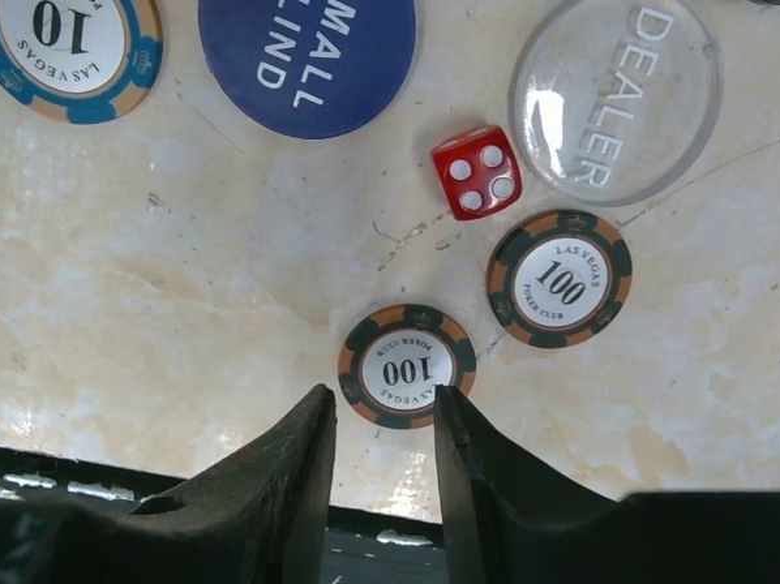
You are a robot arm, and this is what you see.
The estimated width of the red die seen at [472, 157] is 0.7 inches.
